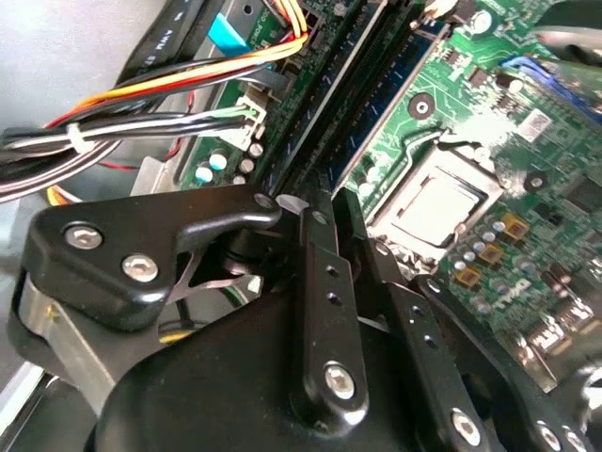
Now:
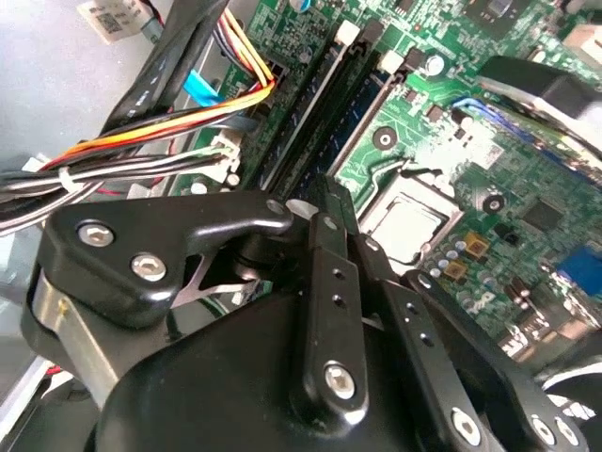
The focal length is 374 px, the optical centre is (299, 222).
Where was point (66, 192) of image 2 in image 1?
[75, 153]
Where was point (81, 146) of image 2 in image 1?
[94, 98]
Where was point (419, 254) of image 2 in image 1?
[452, 236]
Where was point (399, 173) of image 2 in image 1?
[435, 145]
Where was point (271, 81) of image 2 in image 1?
[304, 32]
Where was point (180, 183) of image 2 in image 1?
[198, 151]
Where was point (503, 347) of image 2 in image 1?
[535, 340]
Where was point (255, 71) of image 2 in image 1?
[289, 16]
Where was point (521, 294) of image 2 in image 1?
[561, 280]
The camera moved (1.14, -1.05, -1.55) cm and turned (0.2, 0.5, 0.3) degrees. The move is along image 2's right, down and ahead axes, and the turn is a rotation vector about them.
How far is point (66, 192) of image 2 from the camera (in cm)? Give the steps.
In image 1: (75, 153)
Lens distortion: small
With the camera's turn undone = (75, 153) rotated by (-0.2, -0.5, -0.3) degrees = (70, 155)
Shift in y = 155 - 192 = -37 px
Pixels from centre = 155 - 222 = -67 px
Depth = (focal length * move down - pixels from centre * move ahead) / shift = (374 * (-1.05) - (-67) * (-1.55)) / (-37) = (-392.7 - 103.85) / (-37) = -496.55 / (-37) = 13.4 cm
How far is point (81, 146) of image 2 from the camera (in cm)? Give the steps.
In image 1: (94, 98)
Lens distortion: small
With the camera's turn undone = (94, 98) rotated by (-0.2, -0.5, -0.3) degrees = (89, 100)
Shift in y = 100 - 146 = -46 px
Pixels from centre = 100 - 222 = -122 px
Depth = (focal length * move down - pixels from centre * move ahead) / shift = (374 * (-1.05) - (-122) * (-1.55)) / (-46) = (-392.7 - 189.1) / (-46) = -581.8 / (-46) = 12.6 cm
